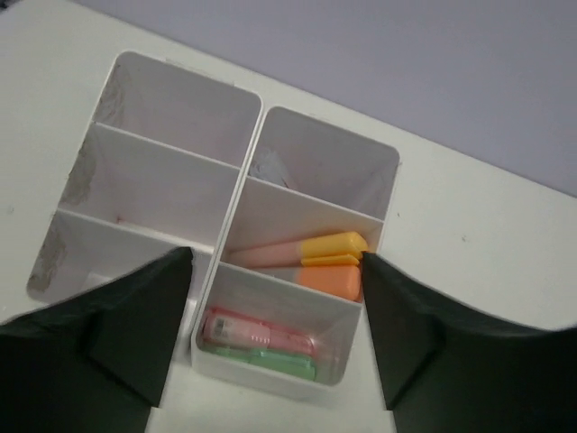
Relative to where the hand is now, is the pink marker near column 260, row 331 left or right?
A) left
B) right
A

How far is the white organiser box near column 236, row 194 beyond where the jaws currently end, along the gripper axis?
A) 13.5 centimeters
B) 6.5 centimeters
B

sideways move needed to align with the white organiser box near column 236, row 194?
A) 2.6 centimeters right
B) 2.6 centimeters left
B

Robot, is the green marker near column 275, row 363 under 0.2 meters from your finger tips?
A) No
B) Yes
B

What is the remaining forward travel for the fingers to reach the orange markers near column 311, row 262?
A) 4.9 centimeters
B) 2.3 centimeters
A

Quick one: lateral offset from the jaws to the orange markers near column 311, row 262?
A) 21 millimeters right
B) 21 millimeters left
A

